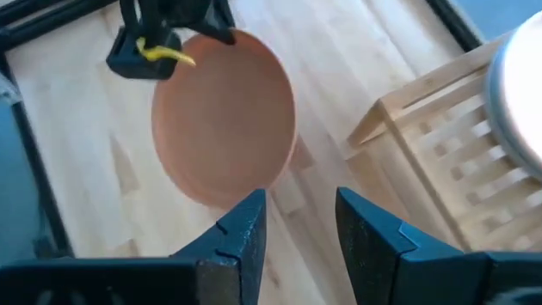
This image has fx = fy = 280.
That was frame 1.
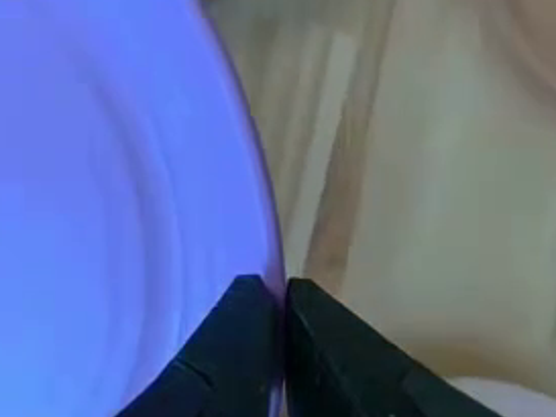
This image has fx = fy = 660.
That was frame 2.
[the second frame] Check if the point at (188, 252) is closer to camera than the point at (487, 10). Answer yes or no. yes
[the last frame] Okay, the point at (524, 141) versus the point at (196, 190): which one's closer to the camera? Weighing the point at (524, 141) against the point at (196, 190) for camera distance, the nearer is the point at (196, 190).
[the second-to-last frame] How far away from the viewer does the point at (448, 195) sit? The camera is separated from the point at (448, 195) by 10.3 in.
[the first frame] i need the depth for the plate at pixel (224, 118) Measured from the camera, the plate at pixel (224, 118) is 11.8 in away.
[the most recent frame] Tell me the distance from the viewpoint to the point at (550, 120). The camera sees the point at (550, 120) at a depth of 10.3 in.
